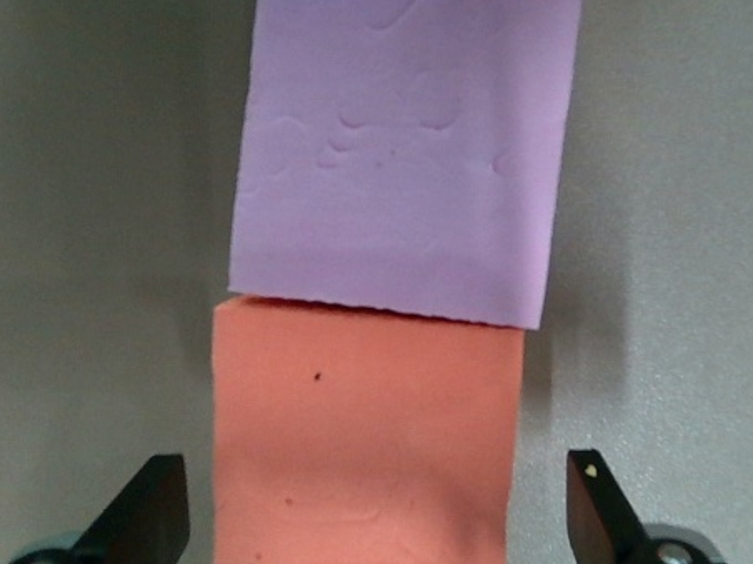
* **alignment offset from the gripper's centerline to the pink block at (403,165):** 0.007 metres right, 0.076 metres up
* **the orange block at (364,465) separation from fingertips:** 0.045 metres
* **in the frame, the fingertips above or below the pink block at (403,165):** below
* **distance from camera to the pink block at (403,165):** 0.118 metres
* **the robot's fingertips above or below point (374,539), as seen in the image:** above
